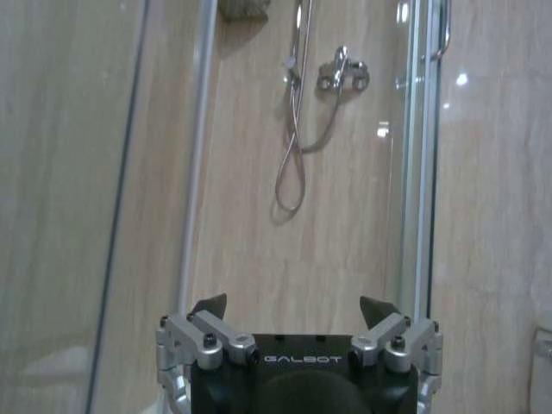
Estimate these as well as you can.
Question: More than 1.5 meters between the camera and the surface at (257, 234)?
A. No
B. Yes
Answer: A

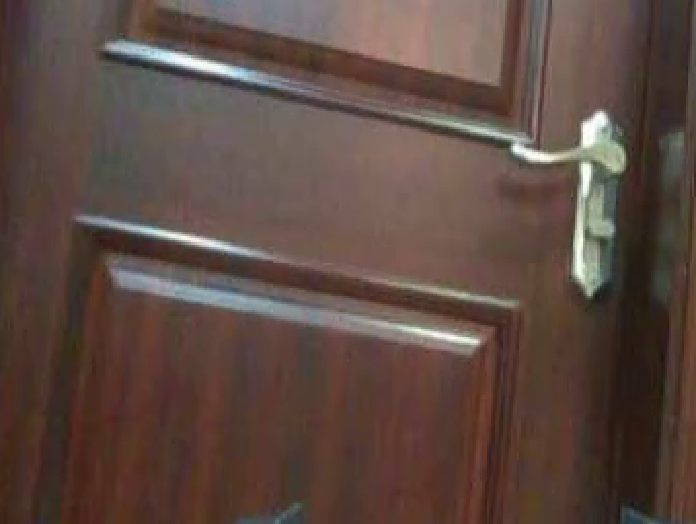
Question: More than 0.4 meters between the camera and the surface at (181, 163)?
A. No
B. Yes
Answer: B

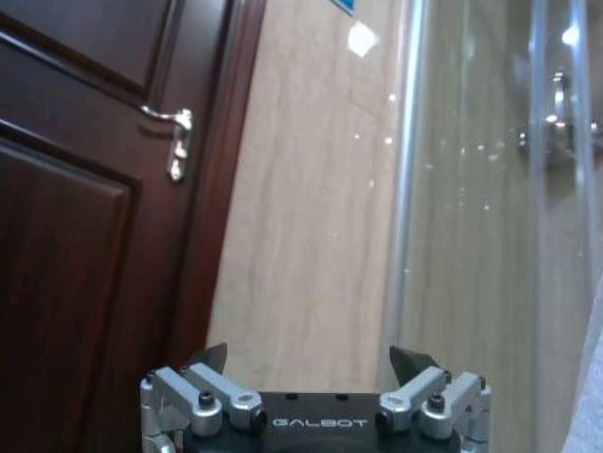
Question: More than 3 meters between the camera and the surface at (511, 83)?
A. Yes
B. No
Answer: B

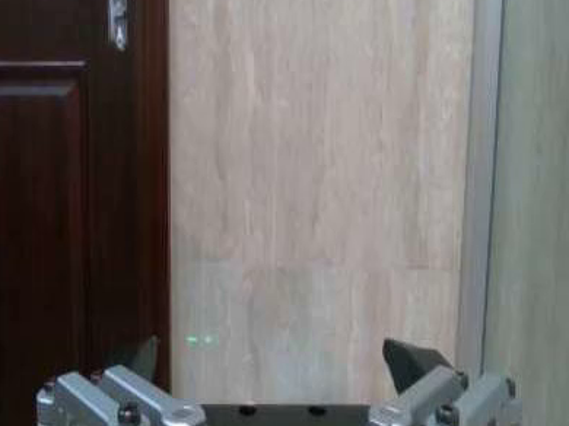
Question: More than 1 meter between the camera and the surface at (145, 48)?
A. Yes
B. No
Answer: B

